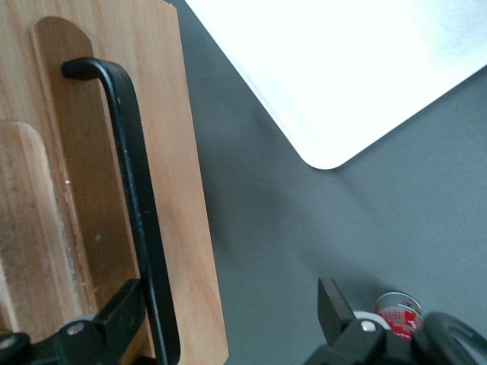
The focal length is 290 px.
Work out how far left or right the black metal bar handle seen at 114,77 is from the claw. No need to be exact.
Left by 2 in.
